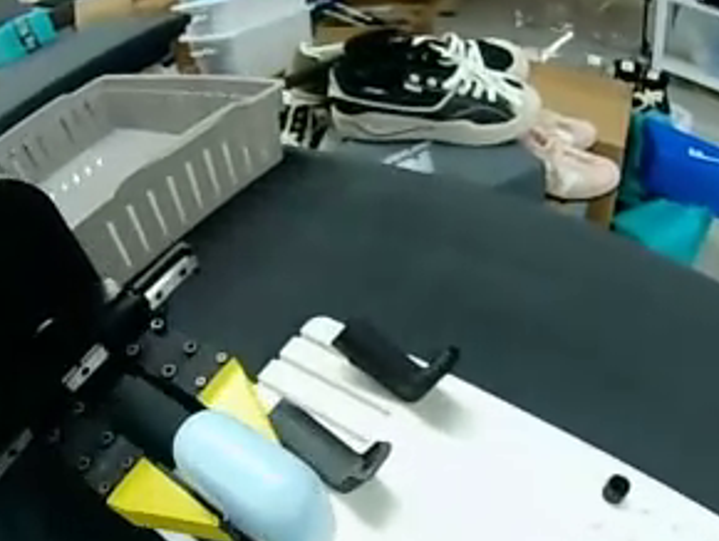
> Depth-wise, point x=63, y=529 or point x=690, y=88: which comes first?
point x=63, y=529
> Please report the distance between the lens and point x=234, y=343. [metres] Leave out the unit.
0.325
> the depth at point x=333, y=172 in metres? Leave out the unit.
0.467
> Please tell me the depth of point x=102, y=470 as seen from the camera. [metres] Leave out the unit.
0.143
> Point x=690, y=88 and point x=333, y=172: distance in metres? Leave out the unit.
2.949
